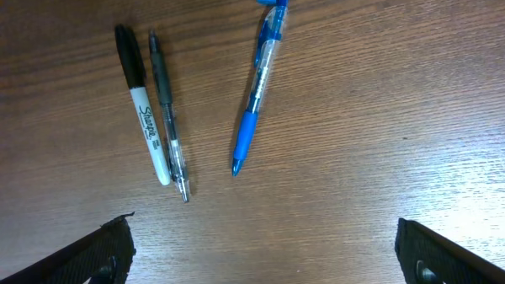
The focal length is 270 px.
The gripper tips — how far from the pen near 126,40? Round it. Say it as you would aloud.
Twenty centimetres

